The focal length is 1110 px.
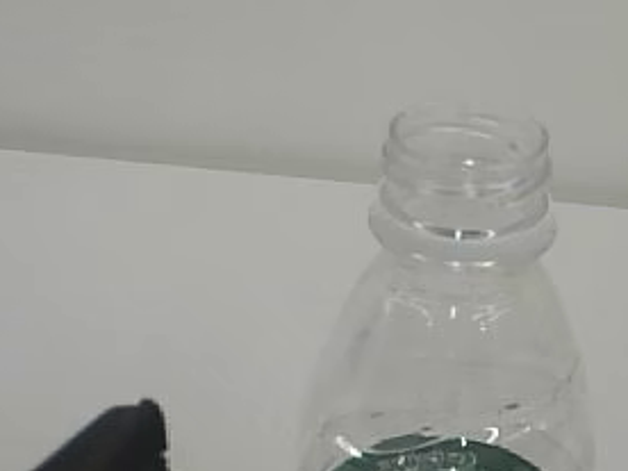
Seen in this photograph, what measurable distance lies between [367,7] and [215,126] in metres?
0.10

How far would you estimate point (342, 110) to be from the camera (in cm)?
55.0

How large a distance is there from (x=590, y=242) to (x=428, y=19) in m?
0.13

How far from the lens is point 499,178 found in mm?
188

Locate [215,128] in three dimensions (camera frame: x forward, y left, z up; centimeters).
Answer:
(56.8, 4.9, 5.4)

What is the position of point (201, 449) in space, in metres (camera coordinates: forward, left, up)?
(0.382, 0.037, -0.071)

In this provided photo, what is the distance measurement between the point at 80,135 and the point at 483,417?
41.7 cm

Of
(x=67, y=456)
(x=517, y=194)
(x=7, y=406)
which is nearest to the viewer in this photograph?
(x=67, y=456)

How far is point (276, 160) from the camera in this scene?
57.2 centimetres

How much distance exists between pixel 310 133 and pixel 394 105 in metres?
0.05

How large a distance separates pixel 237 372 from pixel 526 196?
0.25 m

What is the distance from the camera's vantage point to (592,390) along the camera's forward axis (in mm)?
407

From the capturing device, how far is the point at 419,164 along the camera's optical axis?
18.7 cm

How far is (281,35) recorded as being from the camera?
1.754 ft

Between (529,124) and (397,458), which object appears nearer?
(397,458)

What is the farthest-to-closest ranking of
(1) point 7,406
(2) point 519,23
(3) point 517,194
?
(2) point 519,23
(1) point 7,406
(3) point 517,194

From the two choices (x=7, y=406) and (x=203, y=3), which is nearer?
(x=7, y=406)

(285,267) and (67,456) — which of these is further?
(285,267)

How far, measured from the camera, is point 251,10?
1.740ft

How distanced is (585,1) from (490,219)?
0.34 m

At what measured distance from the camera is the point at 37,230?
51.3 cm

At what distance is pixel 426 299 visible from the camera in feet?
0.64

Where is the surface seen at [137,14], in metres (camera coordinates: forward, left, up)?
(0.542, 0.082, 0.104)
